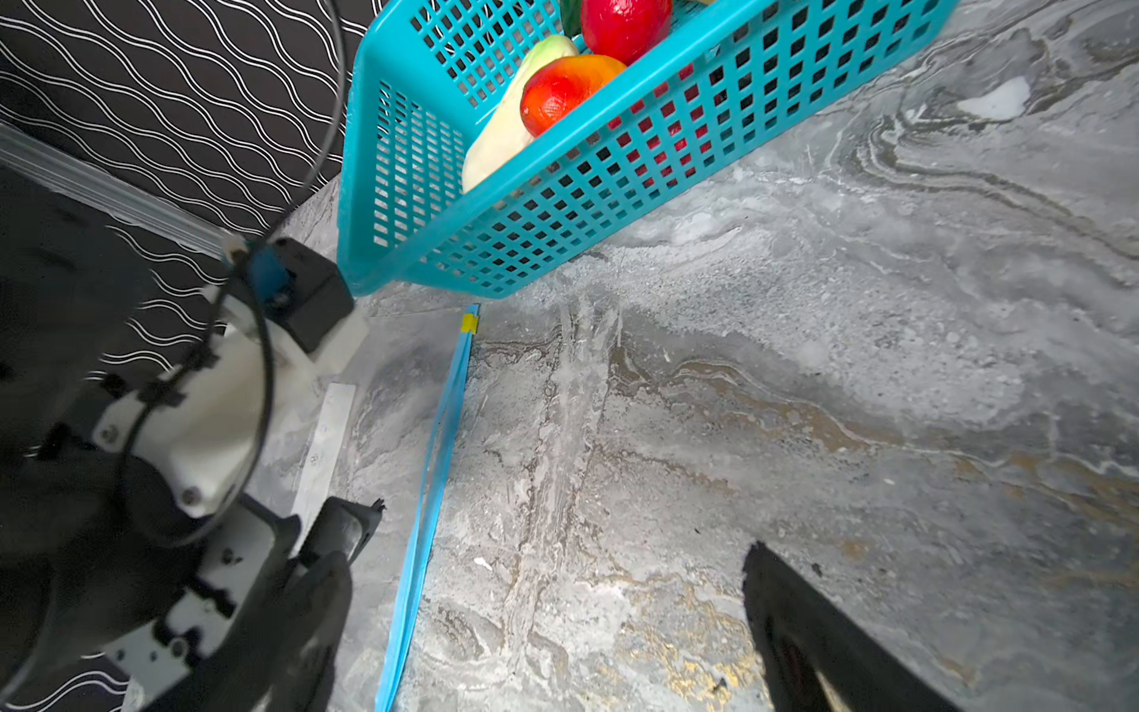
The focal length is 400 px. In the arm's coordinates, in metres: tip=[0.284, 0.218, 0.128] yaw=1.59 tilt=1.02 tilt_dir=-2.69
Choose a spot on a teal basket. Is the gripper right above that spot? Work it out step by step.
Teal basket: at (753, 63)
Where the gripper would land: (687, 552)
Gap right in the image ≈ 0.072 m
Gap up in the image ≈ 0.172 m
Image right, in the arm's axes = (cos(yaw), sin(yaw)) = (cos(1.59), sin(1.59)) = (-0.019, 1.000)
Image up, in the arm's axes = (-sin(yaw), cos(yaw)) = (-1.000, -0.019)
Move = gap right × image right + gap up × image up = 0.072 × (-0.019, 1.000) + 0.172 × (-1.000, -0.019) = (-0.173, 0.069) m
Goal = tip + move = (0.284, 0.218) + (-0.173, 0.069) = (0.111, 0.287) m
Length of the move = √((-0.173)² + 0.069²) = 0.186 m
Lined up (within 0.02 m)? 0.186 ≥ 0.02, so no
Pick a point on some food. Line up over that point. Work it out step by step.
Food: at (571, 78)
Where the gripper would land: (687, 552)
Gap right in the image ≈ -0.014 m
Gap up in the image ≈ 0.242 m
Image right, in the arm's axes = (cos(yaw), sin(yaw)) = (cos(1.59), sin(1.59)) = (-0.019, 1.000)
Image up, in the arm's axes = (-sin(yaw), cos(yaw)) = (-1.000, -0.019)
Move = gap right × image right + gap up × image up = -0.014 × (-0.019, 1.000) + 0.242 × (-1.000, -0.019) = (-0.242, -0.019) m
Goal = tip + move = (0.284, 0.218) + (-0.242, -0.019) = (0.042, 0.199) m
Length of the move = √((-0.242)² + (-0.019)²) = 0.243 m
Lined up before moving (within 0.02 m)? 0.243 ≥ 0.02, so no
